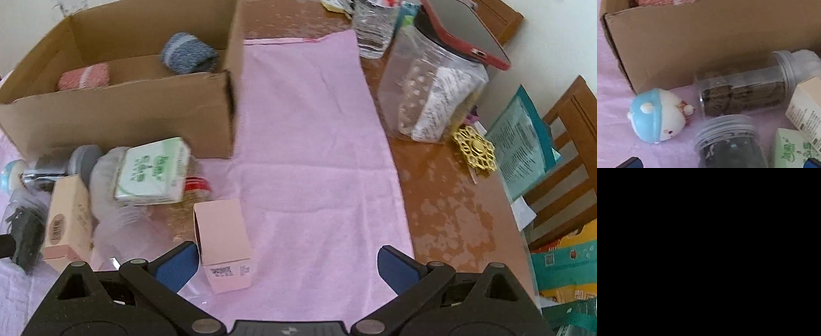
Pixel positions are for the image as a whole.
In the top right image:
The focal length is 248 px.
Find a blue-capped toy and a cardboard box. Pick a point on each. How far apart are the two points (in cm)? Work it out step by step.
Blue-capped toy: at (657, 116), depth ≈ 18.7 cm
Cardboard box: at (745, 24), depth ≈ 19.2 cm
Gap in the image plane ≈ 10.1 cm
Depth gap = 19.2 − 18.7 = 0.5 cm
Distance = √(gap in the image plane² + depth gap²) = √(10.1² + 0.5²) = 10.1 cm
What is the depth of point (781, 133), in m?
0.205
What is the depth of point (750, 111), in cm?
23.6
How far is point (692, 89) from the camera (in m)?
0.247
